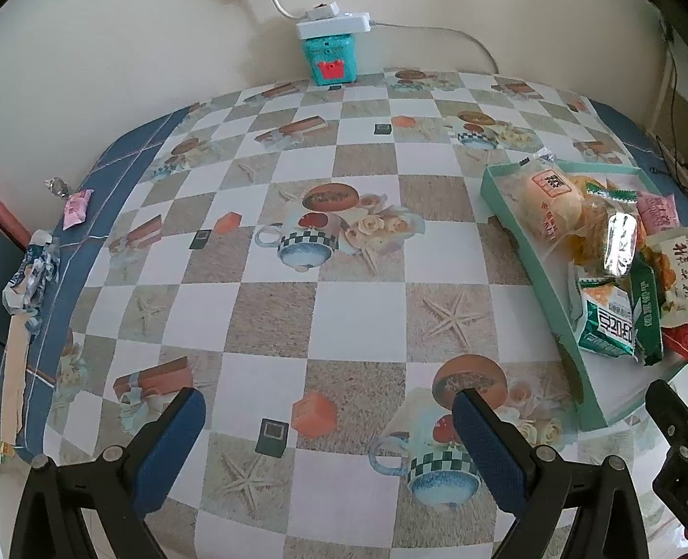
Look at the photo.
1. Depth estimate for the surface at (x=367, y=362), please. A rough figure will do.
It's 19cm away.
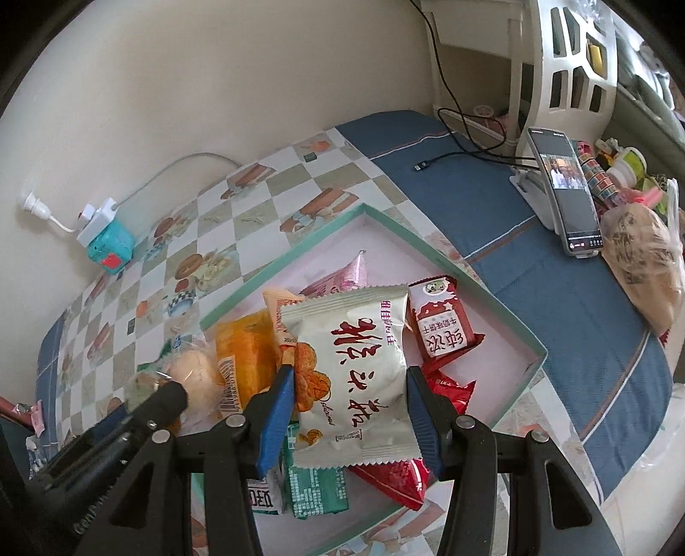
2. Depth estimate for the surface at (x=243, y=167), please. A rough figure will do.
It's 42cm away.
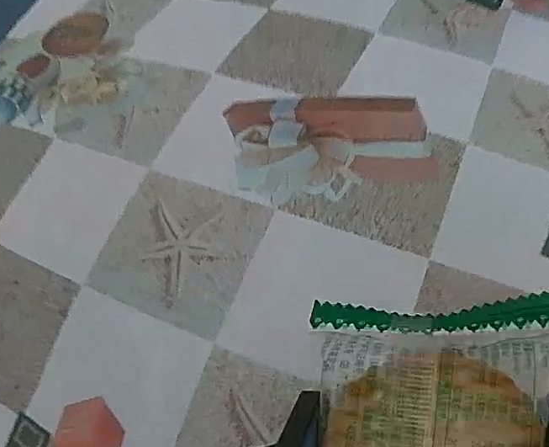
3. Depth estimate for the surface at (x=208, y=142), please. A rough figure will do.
It's 24cm away.
